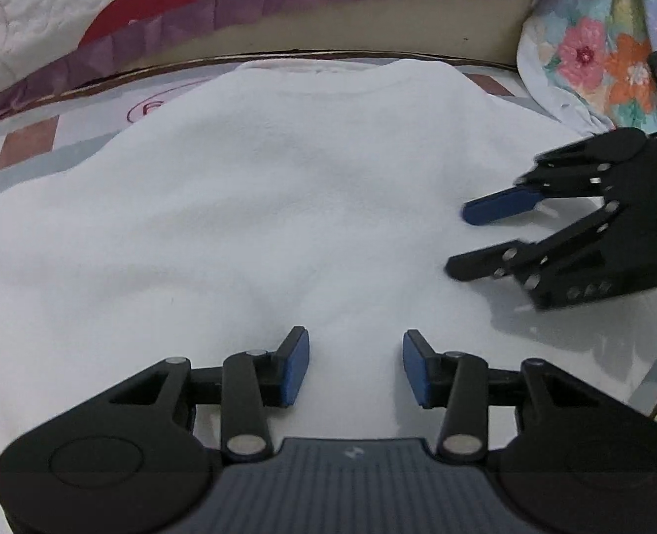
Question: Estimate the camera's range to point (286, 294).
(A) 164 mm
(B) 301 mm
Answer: A

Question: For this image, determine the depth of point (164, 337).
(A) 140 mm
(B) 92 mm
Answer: A

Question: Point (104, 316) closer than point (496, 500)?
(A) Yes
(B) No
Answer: B

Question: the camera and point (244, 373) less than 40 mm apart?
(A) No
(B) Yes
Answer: A

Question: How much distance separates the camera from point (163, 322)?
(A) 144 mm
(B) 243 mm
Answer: A

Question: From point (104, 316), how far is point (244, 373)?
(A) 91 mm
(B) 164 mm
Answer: A

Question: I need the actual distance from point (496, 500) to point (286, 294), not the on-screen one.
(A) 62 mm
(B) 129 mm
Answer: B

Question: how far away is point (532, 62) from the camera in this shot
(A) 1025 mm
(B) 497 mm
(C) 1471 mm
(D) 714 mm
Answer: B

